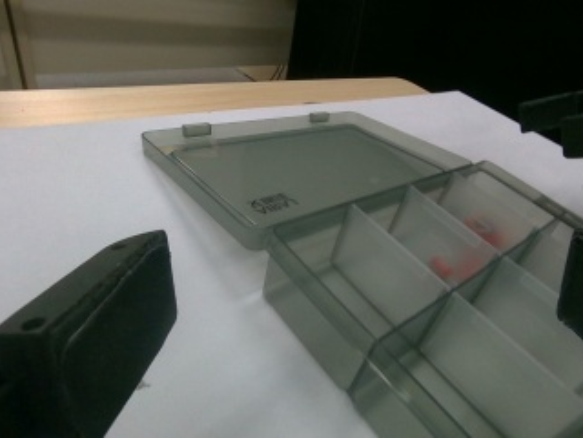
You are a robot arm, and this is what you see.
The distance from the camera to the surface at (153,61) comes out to 144 centimetres.
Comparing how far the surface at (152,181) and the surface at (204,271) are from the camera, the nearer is the surface at (204,271).
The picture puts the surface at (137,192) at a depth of 23 centimetres.
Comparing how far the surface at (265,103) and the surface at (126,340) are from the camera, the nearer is the surface at (126,340).
